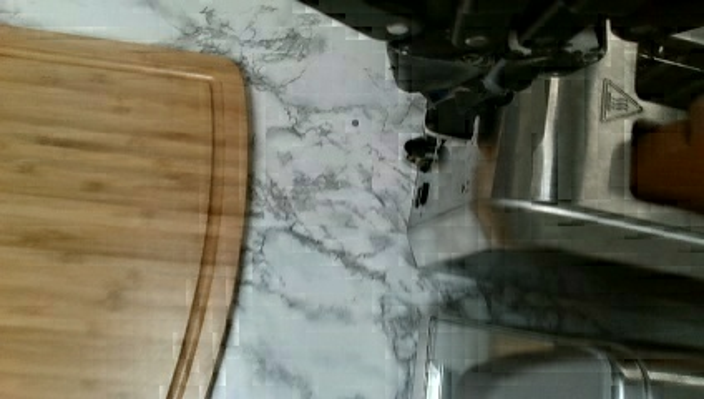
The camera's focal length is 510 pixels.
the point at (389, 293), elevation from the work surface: 0 cm
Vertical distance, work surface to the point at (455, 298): 0 cm
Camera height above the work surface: 40 cm
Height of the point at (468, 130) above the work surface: 14 cm
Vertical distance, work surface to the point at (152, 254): 2 cm
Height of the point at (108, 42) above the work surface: 2 cm
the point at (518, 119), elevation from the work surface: 17 cm
